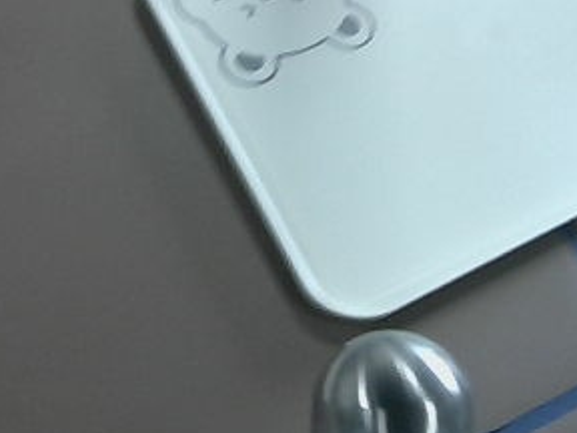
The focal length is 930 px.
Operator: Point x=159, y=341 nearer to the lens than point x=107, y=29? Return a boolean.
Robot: True
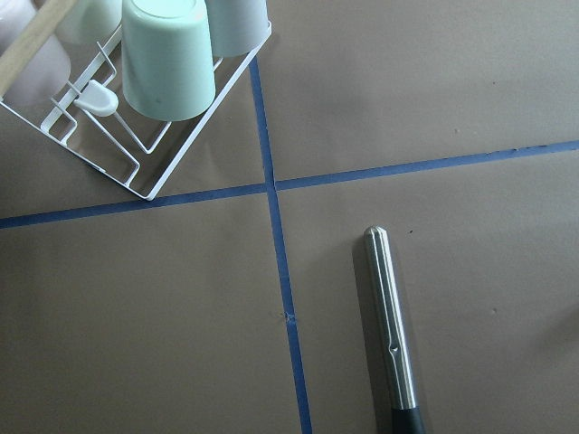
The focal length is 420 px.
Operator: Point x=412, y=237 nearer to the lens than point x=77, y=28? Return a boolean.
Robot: False
